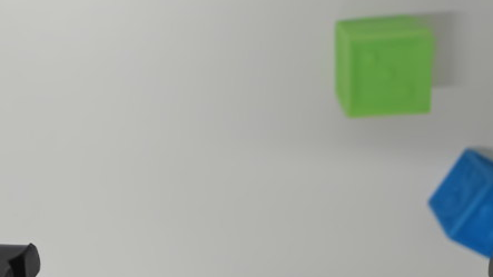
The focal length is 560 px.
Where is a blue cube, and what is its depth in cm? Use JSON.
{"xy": [487, 209], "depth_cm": 39.7}
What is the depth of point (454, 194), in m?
0.423
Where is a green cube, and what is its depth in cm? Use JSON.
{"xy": [384, 53], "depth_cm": 35.7}
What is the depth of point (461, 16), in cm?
40.2
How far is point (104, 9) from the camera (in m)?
0.395
